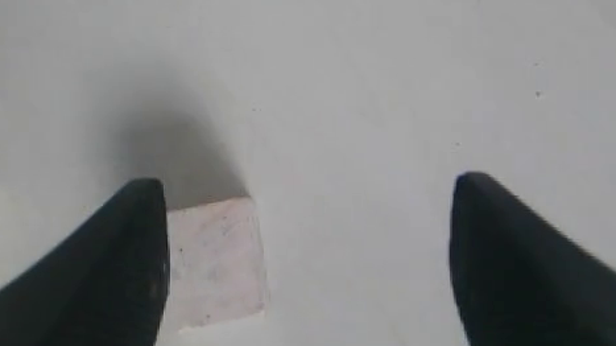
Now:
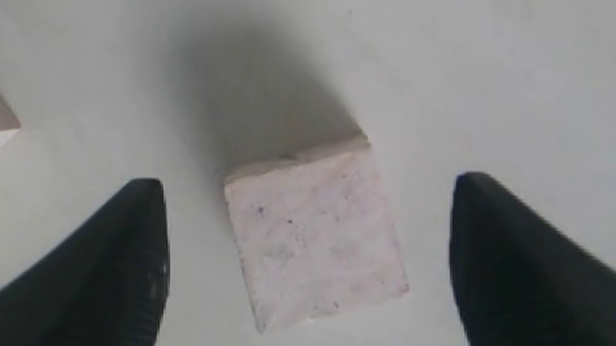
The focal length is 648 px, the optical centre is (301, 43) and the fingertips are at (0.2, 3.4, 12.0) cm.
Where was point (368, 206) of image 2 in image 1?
[239, 242]
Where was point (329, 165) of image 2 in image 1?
[215, 209]
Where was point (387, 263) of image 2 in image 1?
[248, 286]
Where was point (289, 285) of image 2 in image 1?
[175, 300]
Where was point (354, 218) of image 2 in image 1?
[228, 250]
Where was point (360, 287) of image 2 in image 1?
[227, 303]
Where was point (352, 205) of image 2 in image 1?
[228, 240]
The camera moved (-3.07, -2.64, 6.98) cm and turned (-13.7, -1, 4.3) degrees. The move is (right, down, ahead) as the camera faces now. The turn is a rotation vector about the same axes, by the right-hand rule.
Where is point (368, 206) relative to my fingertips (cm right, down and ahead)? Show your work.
In image 1: (239, 242)
Lens distortion: small
With the camera's turn undone = (239, 242) rotated by (13.7, 1, -4.3) degrees = (262, 85)
Parallax in y = 85 − 206 = -121 px
Pixels from centre = 85 − 43 = 42 px
Depth = (focal length × move down − pixels from centre × move ahead) ÷ parallax = (648 × (-2.64) − 42 × 6.98) ÷ (-121) = (-1710.72 − 293.16) ÷ (-121) = -2003.88 ÷ (-121) = 16.6 cm
Right of the camera = (x − centre x) × depth ÷ focal length = (368 − 301) × 16.6 ÷ 648 = 1.7 cm
Down from the camera = (y − centre y) × depth ÷ focal length = (206 − 43) × 16.6 ÷ 648 = 4.2 cm
Offset = (right, down, depth) − fingertips = (1.7, 4.2, 16.6) − (0.2, 3.4, 12.0) = (1.5, 0.8, 4.6) cm
Between the fingers? no
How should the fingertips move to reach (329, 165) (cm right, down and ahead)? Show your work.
In image 1: (215, 209)
Lens distortion: small
With the camera's turn undone = (215, 209) rotated by (13.7, 1, -4.3) degrees = (236, 56)
Parallax in y = 56 − 165 = -109 px
Pixels from centre = 56 − 43 = 13 px
Depth = (focal length × move down − pixels from centre × move ahead) ÷ parallax = (648 × (-2.64) − 13 × 6.98) ÷ (-109) = (-1710.72 − 90.74) ÷ (-109) = -1801.46 ÷ (-109) = 16.5 cm
Right of the camera = (x − centre x) × depth ÷ focal length = (329 − 301) × 16.5 ÷ 648 = 0.7 cm
Down from the camera = (y − centre y) × depth ÷ focal length = (165 − 43) × 16.5 ÷ 648 = 3.1 cm
Offset = (right, down, depth) − fingertips = (0.7, 3.1, 16.5) − (0.2, 3.4, 12.0) = (0.5, -0.3, 4.5) cm
Between the fingers? no
